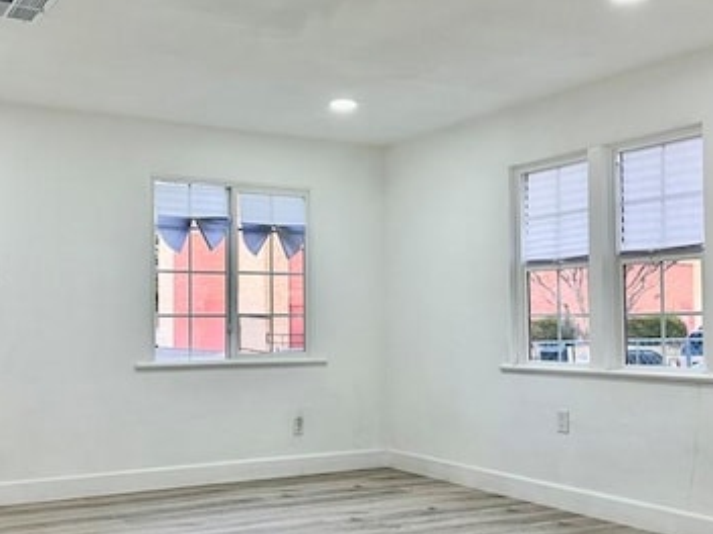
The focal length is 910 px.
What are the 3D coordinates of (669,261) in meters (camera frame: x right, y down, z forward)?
(1.64, -0.02, 4.89)

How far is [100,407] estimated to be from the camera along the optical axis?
18.9 feet

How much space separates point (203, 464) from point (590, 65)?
3515 millimetres

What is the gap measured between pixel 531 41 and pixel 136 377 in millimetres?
3245

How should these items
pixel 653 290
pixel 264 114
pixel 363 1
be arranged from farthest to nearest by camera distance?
pixel 264 114
pixel 653 290
pixel 363 1

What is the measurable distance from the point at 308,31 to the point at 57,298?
8.25 feet

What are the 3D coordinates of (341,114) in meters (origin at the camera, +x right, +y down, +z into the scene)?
(-0.10, -1.00, 5.97)

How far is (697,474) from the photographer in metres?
4.62

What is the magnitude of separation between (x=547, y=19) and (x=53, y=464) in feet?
12.7

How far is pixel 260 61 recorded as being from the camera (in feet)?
15.7

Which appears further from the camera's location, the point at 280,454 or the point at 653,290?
the point at 280,454

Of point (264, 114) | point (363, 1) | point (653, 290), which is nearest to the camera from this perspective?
point (363, 1)

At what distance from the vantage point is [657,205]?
499cm

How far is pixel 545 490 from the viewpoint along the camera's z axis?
18.0ft

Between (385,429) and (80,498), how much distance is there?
7.87ft

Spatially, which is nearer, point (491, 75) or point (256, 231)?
point (491, 75)

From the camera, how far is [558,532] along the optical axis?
478 cm

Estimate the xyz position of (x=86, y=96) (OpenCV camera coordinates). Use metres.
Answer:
(-1.63, -1.03, 5.41)

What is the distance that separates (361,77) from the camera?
5105 mm

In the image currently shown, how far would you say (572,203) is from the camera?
217 inches

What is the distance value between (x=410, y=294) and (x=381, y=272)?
39 cm

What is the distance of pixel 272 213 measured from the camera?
6595 millimetres
